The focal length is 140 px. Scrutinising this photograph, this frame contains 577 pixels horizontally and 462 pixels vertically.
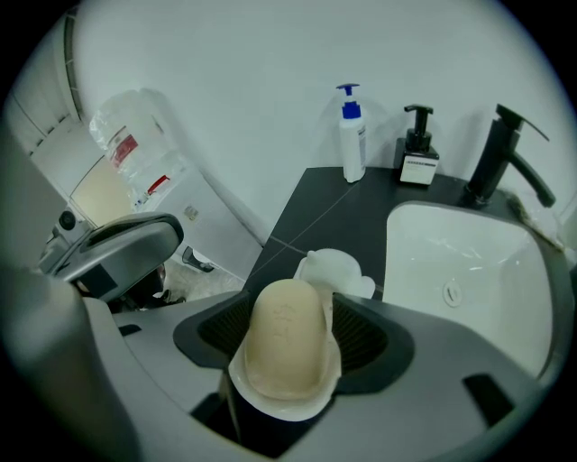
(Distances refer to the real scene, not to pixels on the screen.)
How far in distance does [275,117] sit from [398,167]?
301mm

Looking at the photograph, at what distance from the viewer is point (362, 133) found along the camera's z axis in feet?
0.60

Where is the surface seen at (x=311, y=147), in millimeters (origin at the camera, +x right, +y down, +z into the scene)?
(54, -196, 299)

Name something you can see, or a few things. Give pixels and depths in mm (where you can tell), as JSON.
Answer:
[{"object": "white sink basin", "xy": [473, 270]}, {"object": "white lobed soap dish", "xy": [335, 268]}, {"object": "black faucet", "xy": [505, 158]}, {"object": "black pump bottle", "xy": [416, 158]}, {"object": "blue-topped pump bottle", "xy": [352, 135], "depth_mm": 184}, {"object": "black counter", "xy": [330, 212], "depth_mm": 225}]

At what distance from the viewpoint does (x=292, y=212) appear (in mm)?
253

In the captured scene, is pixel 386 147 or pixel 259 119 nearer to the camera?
pixel 386 147

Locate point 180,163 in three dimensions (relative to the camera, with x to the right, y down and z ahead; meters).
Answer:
(-0.502, -0.298, 0.495)

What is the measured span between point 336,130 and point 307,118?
67 millimetres

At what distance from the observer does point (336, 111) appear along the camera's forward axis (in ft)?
0.69

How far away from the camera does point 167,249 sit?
0.230ft

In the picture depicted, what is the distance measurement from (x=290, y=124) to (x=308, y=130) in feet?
0.15

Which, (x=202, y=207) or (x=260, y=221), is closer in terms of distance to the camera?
(x=202, y=207)

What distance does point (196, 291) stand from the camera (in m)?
1.20

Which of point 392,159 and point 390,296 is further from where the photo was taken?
point 392,159

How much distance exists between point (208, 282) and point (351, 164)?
151.9 centimetres

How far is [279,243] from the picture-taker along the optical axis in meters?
0.22

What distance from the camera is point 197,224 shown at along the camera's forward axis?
1.879ft

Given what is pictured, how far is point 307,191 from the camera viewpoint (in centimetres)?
27.7
